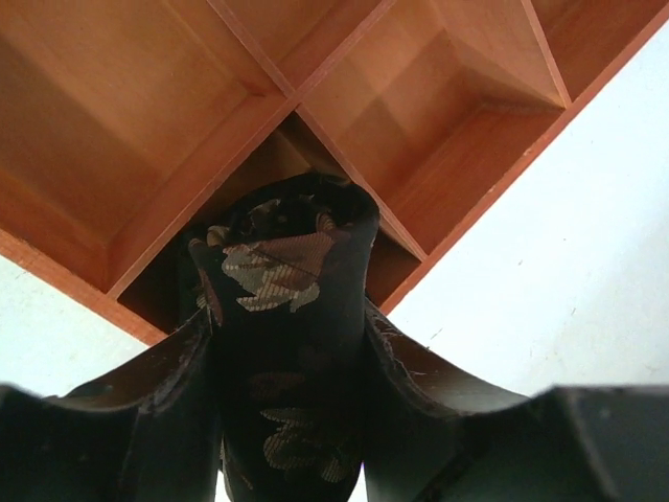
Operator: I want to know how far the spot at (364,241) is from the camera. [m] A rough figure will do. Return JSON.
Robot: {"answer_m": 0.10}
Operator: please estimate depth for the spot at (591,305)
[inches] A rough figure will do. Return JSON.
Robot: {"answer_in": 13}
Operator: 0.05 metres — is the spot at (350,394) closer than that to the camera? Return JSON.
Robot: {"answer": false}
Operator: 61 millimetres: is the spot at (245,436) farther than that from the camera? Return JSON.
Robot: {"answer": true}
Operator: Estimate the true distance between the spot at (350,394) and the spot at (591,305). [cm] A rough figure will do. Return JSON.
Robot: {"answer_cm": 29}
